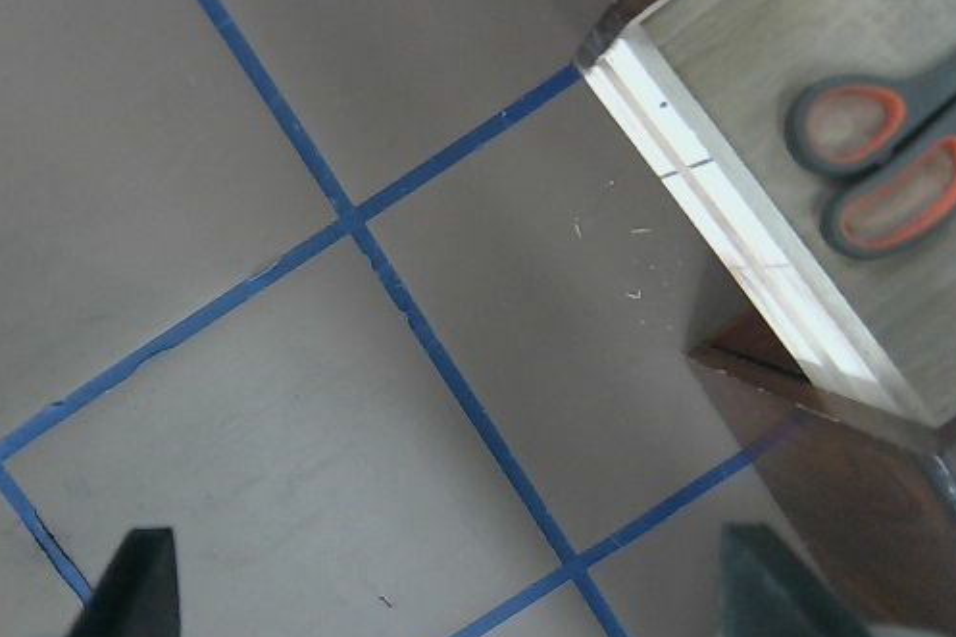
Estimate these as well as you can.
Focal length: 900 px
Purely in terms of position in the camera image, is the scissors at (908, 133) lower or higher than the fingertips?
In the camera image, the scissors at (908, 133) appears higher than the fingertips.
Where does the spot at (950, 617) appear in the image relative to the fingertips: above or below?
In the image, the spot at (950, 617) is below the fingertips.
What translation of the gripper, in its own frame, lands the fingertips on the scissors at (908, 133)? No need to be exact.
Move the gripper 197 mm right, 68 mm up and 230 mm forward.
